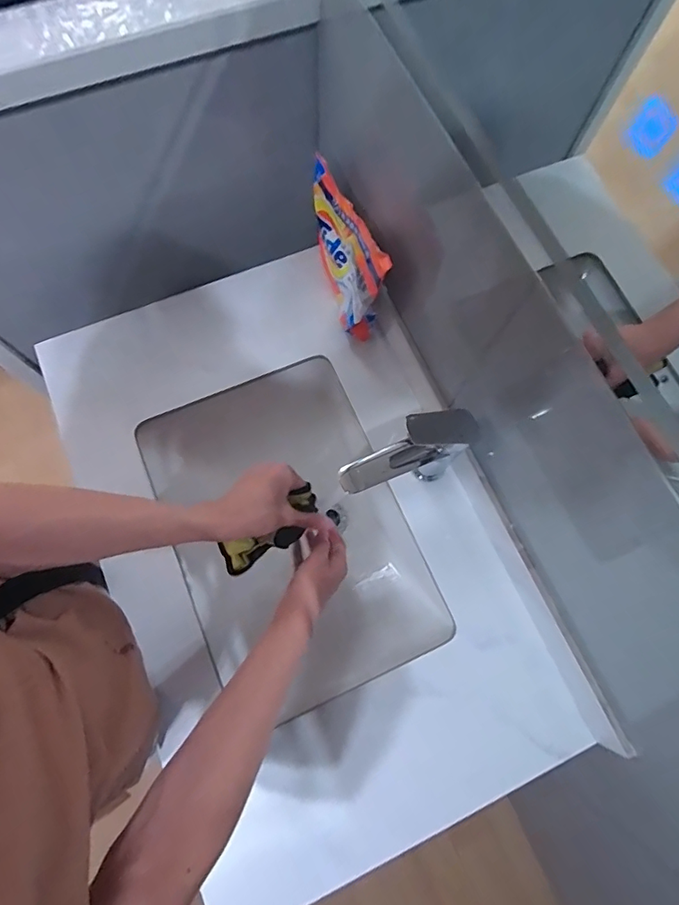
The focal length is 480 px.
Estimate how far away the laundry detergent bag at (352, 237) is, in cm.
64.7
